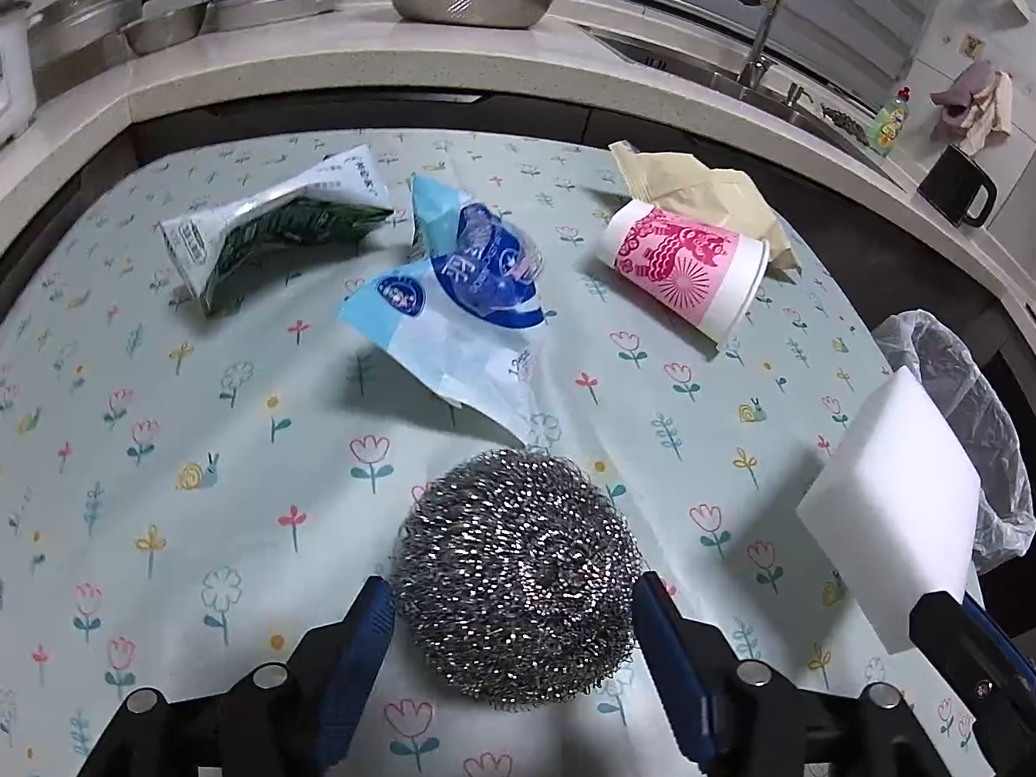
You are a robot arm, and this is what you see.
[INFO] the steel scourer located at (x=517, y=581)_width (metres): 0.07
